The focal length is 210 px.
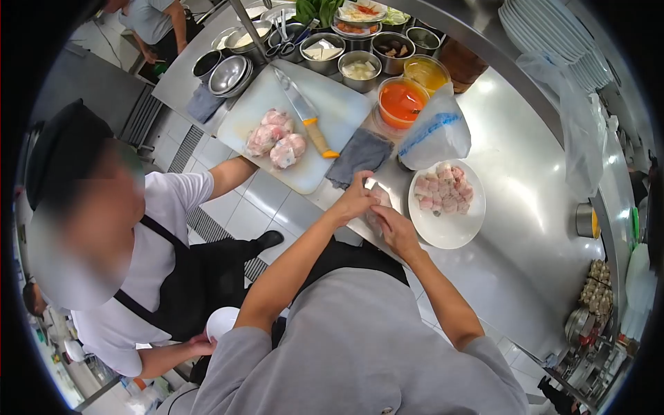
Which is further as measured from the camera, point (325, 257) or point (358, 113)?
point (325, 257)

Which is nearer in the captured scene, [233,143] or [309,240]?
[309,240]

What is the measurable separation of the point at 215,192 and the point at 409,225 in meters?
0.54

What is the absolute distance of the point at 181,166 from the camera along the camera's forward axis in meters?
1.44

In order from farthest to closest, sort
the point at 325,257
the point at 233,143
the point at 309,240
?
the point at 325,257 → the point at 233,143 → the point at 309,240

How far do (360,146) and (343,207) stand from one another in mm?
231

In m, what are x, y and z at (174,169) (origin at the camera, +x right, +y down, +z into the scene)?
(-1.492, -0.475, 1.464)

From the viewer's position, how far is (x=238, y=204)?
143.0 cm

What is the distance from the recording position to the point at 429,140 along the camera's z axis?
12.95 inches

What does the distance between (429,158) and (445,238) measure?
0.836 feet

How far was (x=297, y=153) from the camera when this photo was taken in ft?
1.71

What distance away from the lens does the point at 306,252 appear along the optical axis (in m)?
0.40

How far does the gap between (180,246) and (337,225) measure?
1.886ft

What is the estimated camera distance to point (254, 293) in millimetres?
347

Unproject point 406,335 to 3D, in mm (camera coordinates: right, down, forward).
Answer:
(98, 165, 266)

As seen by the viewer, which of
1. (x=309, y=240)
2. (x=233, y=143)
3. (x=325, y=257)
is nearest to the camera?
(x=309, y=240)

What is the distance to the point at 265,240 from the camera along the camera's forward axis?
1.36 meters

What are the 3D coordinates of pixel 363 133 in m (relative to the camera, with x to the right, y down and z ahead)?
(0.067, -0.243, 0.548)

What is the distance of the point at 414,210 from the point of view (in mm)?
549

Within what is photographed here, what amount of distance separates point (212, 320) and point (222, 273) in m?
0.33

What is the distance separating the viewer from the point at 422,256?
0.45 metres

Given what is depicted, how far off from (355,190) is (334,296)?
0.23 metres
